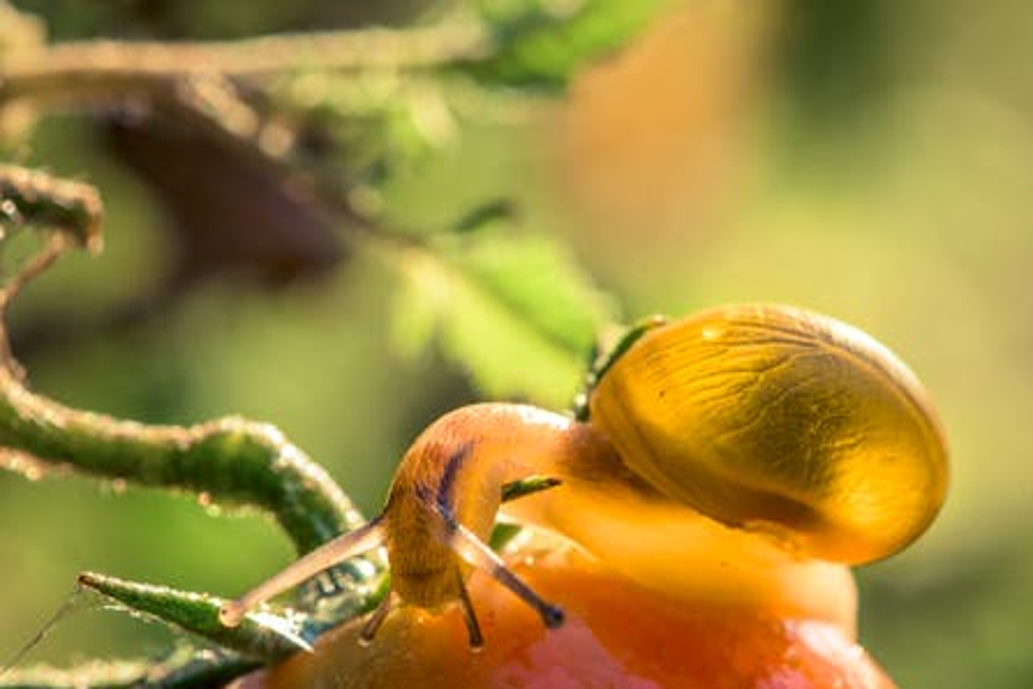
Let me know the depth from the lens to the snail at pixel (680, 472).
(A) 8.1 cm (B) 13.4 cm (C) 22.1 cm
B
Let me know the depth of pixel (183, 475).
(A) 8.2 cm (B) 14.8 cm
B
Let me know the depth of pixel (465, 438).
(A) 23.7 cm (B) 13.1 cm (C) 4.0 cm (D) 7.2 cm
B
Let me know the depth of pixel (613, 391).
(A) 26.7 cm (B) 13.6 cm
B
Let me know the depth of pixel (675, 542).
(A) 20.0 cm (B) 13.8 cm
B
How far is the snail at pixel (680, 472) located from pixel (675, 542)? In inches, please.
0.2 in
